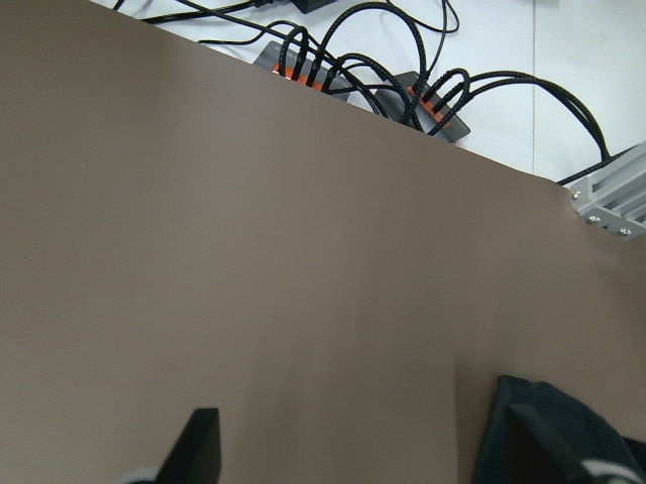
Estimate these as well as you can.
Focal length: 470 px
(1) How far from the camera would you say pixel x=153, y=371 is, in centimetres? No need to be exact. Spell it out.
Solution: twenty-six centimetres
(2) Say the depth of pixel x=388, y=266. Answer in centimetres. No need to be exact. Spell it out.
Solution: thirty-three centimetres
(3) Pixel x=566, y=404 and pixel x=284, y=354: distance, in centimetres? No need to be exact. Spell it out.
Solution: twenty-one centimetres
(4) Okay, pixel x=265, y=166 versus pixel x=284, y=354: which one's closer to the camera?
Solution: pixel x=284, y=354
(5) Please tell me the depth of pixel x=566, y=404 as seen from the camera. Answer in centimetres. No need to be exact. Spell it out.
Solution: thirty-three centimetres
